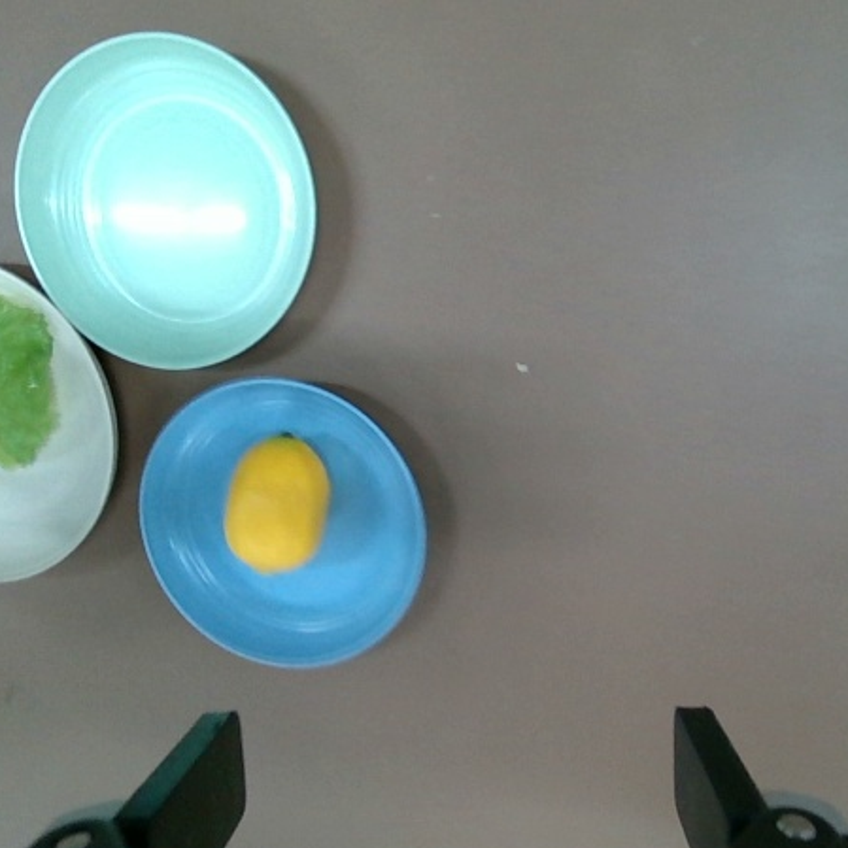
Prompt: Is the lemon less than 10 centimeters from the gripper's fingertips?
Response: no

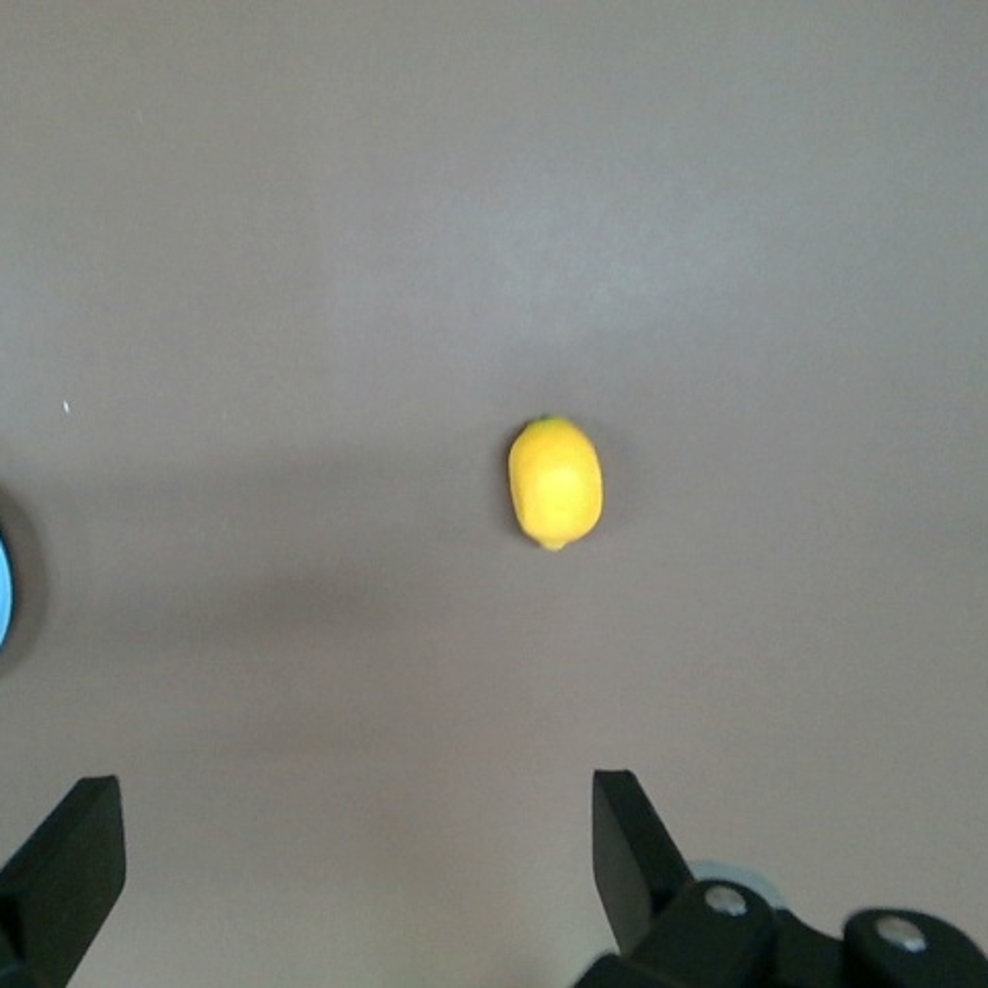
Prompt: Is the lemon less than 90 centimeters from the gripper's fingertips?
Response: yes

